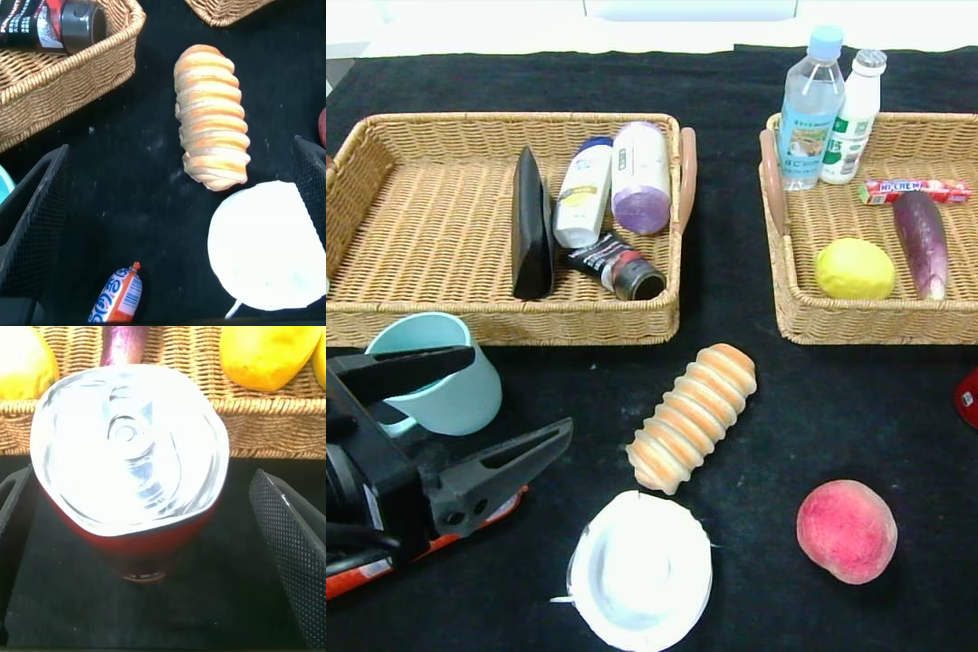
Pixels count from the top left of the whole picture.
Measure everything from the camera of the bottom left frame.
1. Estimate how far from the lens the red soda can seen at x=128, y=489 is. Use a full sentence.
The estimated depth of the red soda can seen at x=128, y=489 from the camera is 8.1 centimetres.
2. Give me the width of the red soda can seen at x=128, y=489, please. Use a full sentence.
The estimated width of the red soda can seen at x=128, y=489 is 5.5 centimetres.
